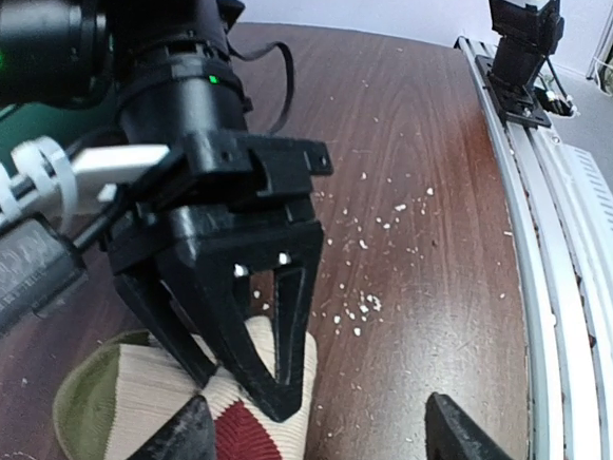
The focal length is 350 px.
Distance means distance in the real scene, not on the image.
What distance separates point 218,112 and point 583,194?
1.074 feet

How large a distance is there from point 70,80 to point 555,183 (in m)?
0.367

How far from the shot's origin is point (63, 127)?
26.3cm

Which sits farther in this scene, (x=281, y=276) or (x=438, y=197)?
(x=438, y=197)

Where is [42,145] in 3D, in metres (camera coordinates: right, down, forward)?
(-0.074, -0.024, 0.079)

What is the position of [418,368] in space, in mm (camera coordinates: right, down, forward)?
(59, 74, 172)

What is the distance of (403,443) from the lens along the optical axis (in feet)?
0.478

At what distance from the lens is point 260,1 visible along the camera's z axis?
0.558 m

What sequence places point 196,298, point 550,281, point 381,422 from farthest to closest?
point 550,281, point 381,422, point 196,298

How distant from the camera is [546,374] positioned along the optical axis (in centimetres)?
16.3

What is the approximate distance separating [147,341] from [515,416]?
204 mm

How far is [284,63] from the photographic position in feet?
1.374

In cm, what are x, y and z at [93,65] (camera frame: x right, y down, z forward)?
(-8.7, -6.7, 11.7)

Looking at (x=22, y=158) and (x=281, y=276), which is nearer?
(x=22, y=158)

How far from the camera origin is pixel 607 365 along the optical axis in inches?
6.26

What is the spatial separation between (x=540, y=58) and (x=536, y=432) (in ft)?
1.317

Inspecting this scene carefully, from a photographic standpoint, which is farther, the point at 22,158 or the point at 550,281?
the point at 550,281

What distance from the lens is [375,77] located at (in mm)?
398

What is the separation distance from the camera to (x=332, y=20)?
57.2 centimetres

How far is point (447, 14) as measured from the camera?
0.527 metres

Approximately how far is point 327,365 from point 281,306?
5.9 cm

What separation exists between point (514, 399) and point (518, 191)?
0.592ft

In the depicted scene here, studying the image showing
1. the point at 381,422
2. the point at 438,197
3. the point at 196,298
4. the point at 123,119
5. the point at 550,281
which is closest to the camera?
the point at 196,298
